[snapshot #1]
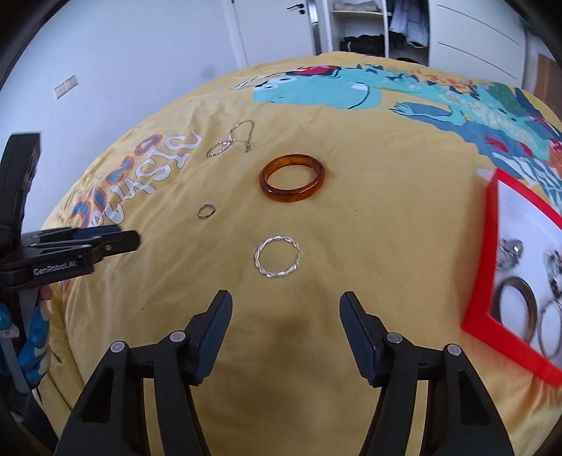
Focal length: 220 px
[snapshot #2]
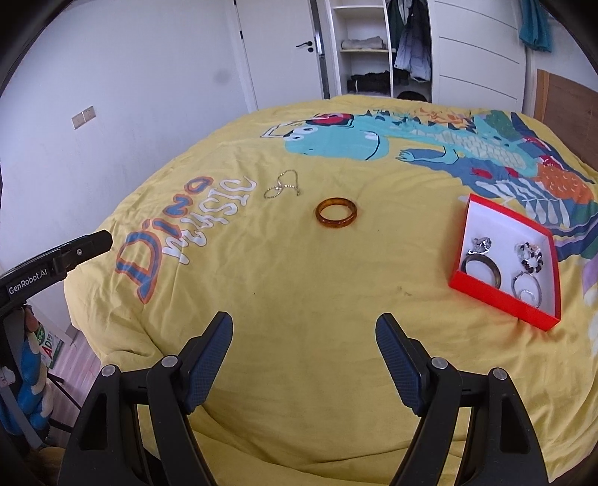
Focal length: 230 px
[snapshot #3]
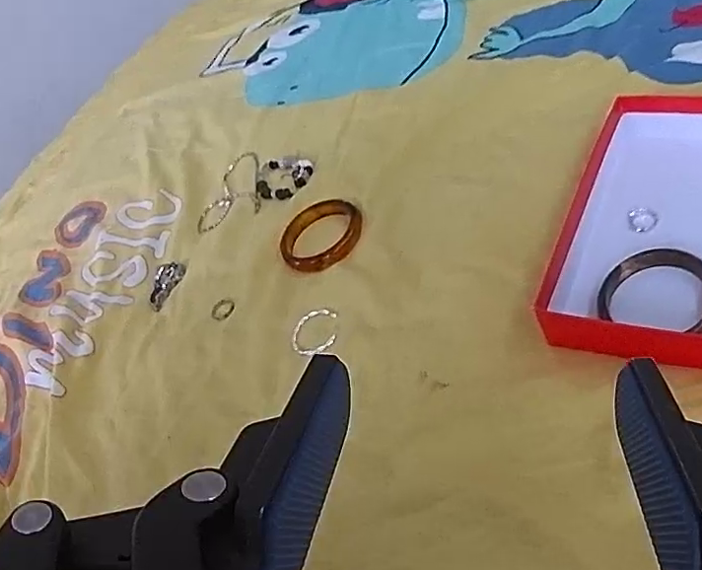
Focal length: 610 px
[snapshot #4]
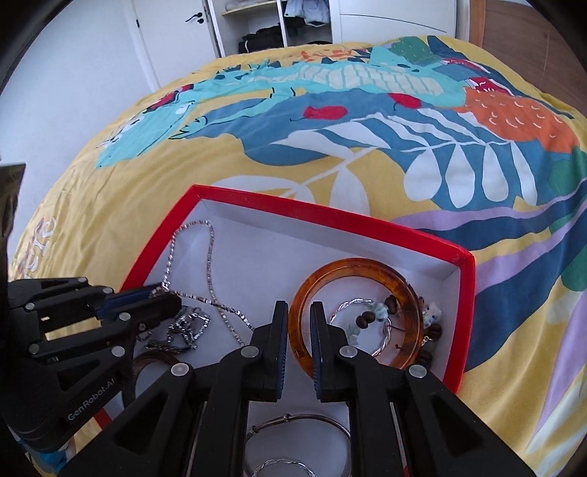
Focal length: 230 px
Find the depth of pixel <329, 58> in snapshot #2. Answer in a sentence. It's about 1.475 m away.
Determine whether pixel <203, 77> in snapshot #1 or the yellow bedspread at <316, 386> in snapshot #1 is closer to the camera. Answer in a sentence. The yellow bedspread at <316, 386> in snapshot #1 is closer to the camera.
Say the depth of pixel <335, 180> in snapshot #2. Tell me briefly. Somewhere near 0.480 m.
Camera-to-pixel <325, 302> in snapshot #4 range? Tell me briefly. 0.137 m from the camera.
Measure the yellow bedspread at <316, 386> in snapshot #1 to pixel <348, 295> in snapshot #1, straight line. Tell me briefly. Close to 0.070 m.
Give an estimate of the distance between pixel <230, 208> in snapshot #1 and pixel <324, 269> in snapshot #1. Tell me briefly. About 0.122 m apart.
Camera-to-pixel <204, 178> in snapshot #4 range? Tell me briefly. Looks like 0.216 m.
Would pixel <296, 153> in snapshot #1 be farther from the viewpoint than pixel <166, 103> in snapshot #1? No
